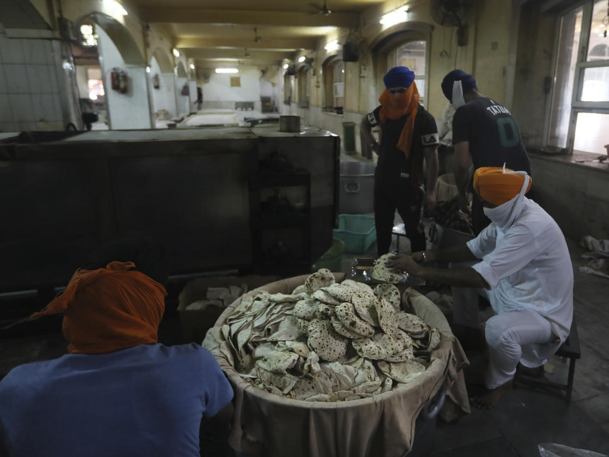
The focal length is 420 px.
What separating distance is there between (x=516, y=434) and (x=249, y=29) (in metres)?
13.2

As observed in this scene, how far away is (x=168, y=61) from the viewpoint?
1391cm

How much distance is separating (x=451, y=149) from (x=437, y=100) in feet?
6.52

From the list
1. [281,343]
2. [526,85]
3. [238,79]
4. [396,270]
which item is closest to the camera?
[281,343]

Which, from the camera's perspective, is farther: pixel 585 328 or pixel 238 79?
pixel 238 79

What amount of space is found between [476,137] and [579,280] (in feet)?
6.13

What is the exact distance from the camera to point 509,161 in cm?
350

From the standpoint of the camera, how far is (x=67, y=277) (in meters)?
3.24

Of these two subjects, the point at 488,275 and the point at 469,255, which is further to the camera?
the point at 469,255

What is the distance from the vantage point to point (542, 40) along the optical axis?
5606 millimetres

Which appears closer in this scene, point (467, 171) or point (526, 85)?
point (467, 171)

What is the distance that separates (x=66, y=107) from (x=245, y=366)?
5388mm

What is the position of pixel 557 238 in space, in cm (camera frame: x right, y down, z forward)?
(136, 5, 228)

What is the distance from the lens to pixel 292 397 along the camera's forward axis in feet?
5.92

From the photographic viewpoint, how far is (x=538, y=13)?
554cm

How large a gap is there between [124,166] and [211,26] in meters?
10.7

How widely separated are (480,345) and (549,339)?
561mm

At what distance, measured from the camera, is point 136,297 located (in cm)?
132

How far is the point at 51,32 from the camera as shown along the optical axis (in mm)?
5498

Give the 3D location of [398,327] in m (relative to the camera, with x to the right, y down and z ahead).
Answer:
(0.50, 0.52, 2.23)

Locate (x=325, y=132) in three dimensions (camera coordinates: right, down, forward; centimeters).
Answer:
(18, -82, 360)

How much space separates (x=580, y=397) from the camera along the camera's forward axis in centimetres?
254

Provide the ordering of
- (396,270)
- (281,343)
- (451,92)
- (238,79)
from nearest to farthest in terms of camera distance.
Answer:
(281,343) < (396,270) < (451,92) < (238,79)
